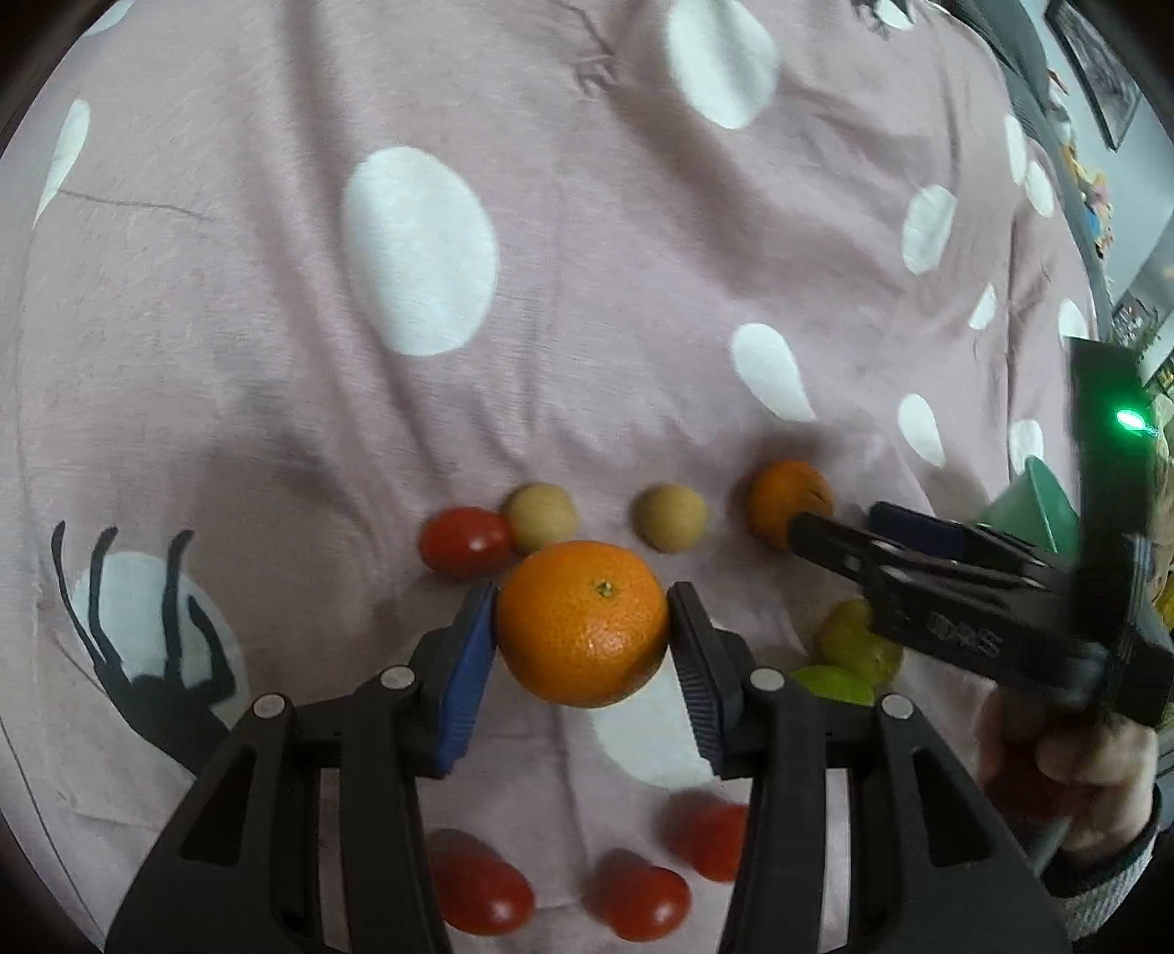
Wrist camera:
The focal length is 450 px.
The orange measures 4.1 cm across.
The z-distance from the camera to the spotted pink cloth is 11.0 cm.
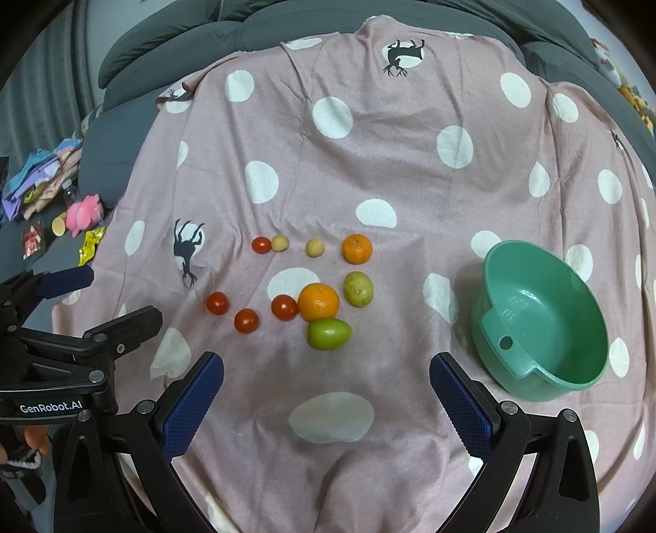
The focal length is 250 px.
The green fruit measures 4.5 cm across.
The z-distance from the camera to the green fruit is 24.7 cm.
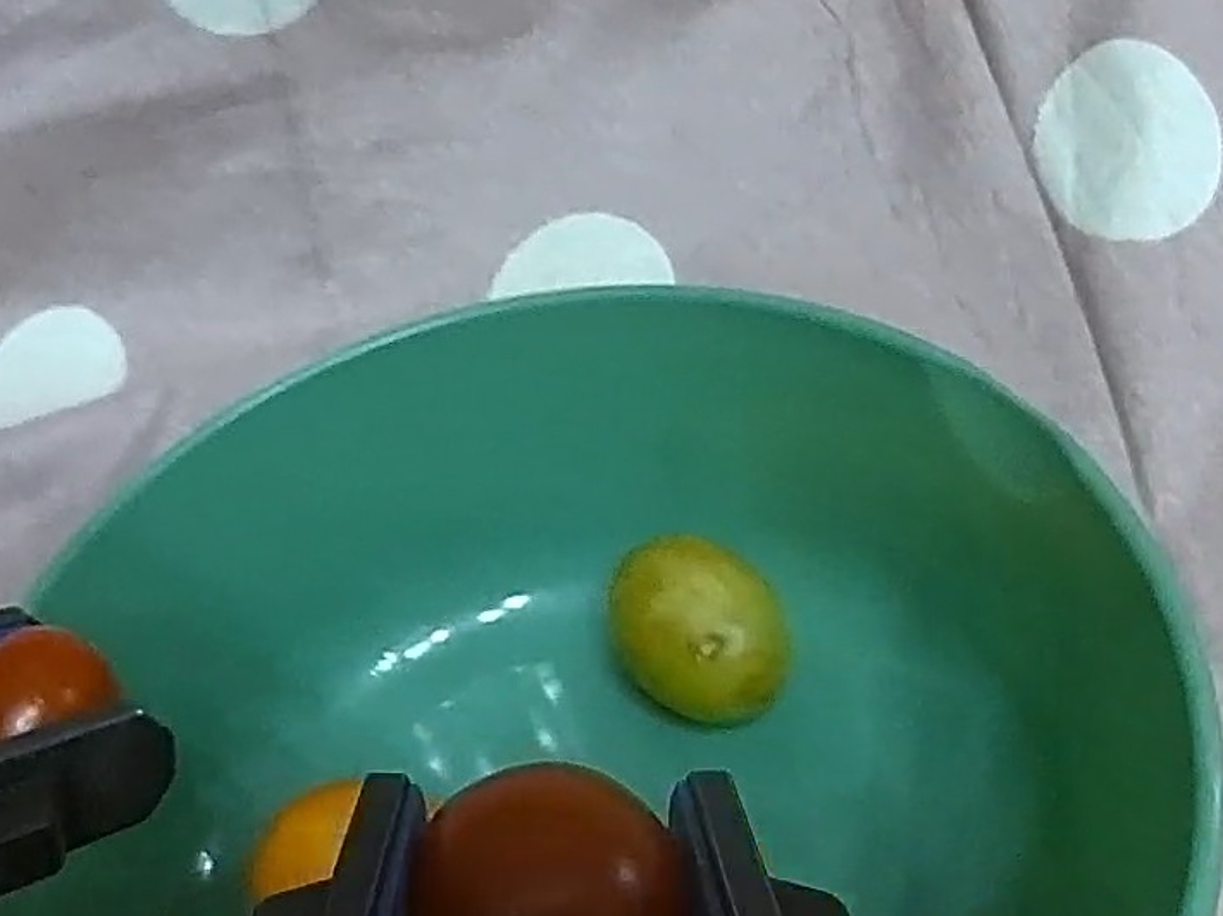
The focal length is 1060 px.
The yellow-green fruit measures 3.9 cm across.
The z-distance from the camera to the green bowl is 14.6 cm.
